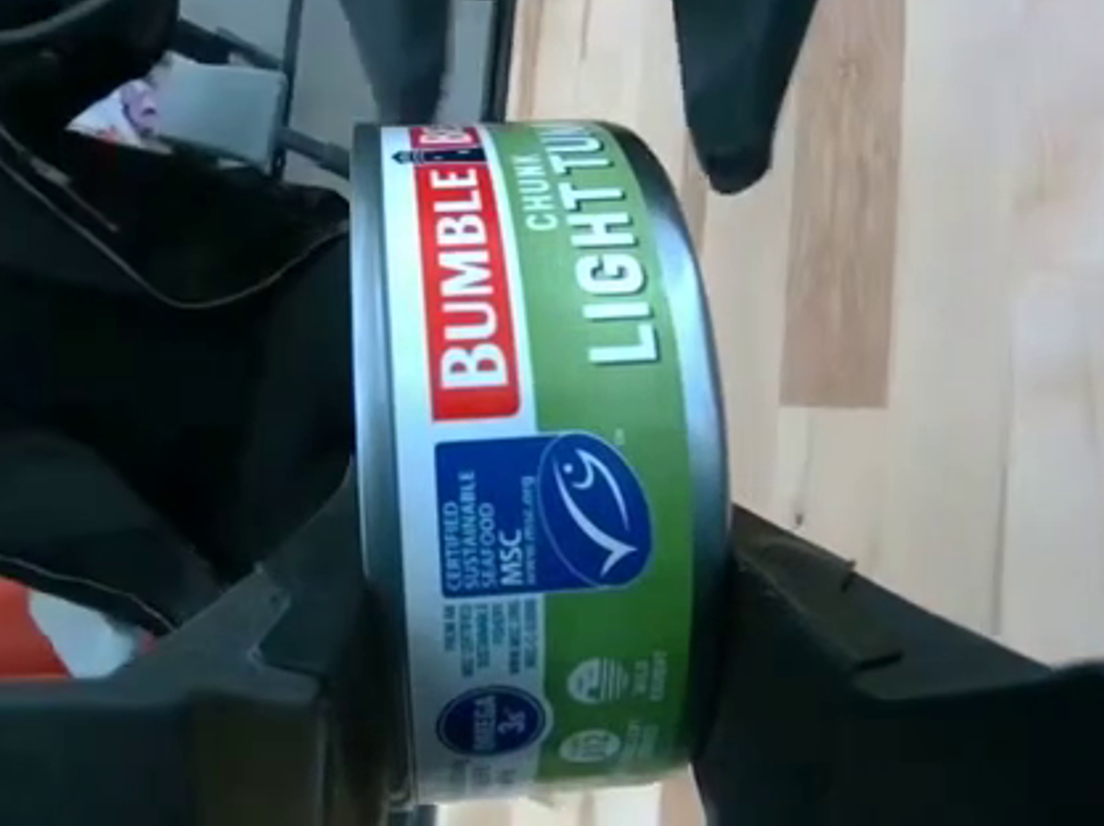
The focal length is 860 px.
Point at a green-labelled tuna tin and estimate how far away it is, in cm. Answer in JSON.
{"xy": [544, 464], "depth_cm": 7.9}
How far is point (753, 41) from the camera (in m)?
0.14
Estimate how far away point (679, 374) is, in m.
0.08
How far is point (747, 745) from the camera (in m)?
0.07
